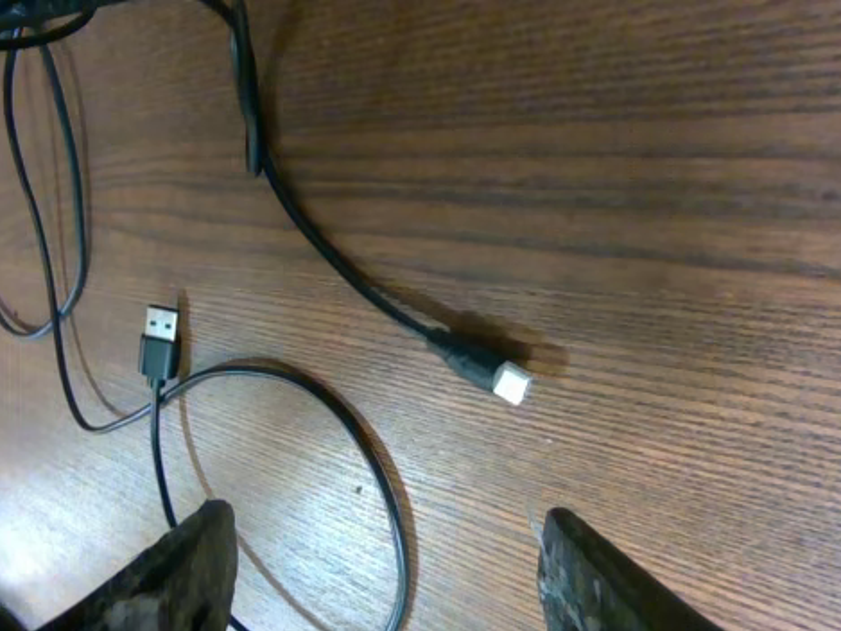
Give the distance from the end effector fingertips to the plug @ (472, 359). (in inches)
Close to 2.3 inches.
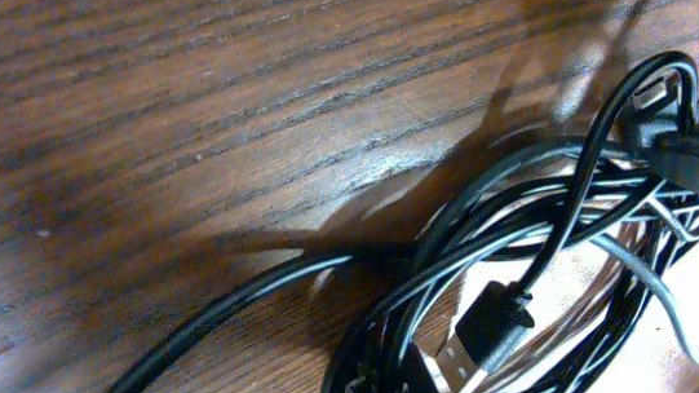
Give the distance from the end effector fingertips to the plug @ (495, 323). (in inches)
Close to 1.0 inches.
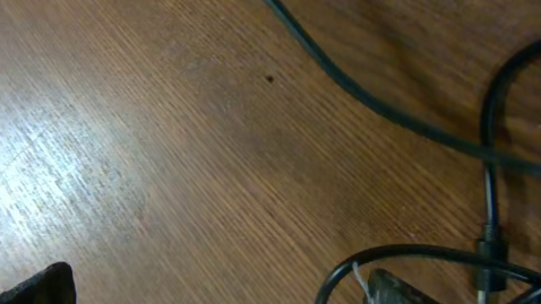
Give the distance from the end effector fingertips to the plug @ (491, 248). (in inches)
Close to 3.7 inches.
